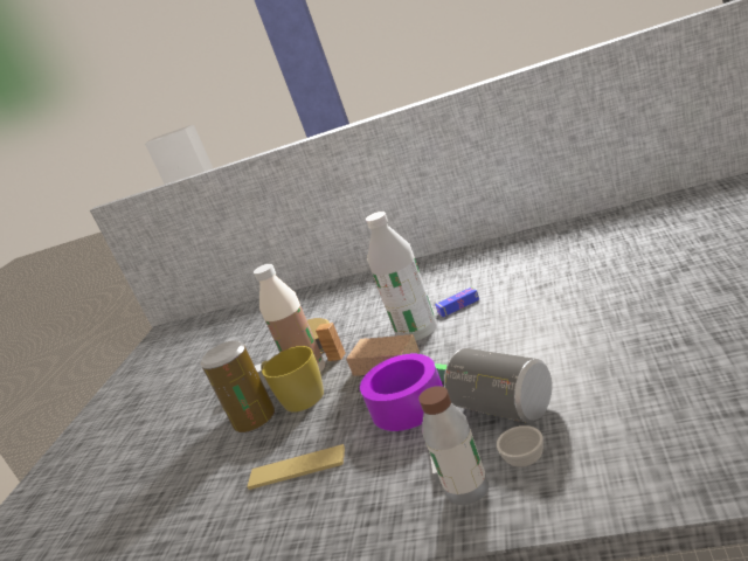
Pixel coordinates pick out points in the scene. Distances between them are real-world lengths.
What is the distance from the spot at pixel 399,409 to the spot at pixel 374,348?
About 17.6 centimeters

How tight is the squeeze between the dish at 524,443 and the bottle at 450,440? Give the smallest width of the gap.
About 2.5 centimeters

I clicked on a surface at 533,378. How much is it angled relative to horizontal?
About 90 deg

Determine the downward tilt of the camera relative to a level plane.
About 22 deg

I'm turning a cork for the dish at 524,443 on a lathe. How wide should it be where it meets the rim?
About 4.5 centimeters

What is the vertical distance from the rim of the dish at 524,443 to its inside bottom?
About 1.7 centimeters

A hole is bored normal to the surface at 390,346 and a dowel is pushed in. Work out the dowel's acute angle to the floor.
About 90 deg

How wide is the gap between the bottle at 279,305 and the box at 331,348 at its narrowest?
About 0.6 centimeters

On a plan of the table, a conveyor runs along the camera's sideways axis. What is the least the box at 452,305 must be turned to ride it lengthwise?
About 19 deg

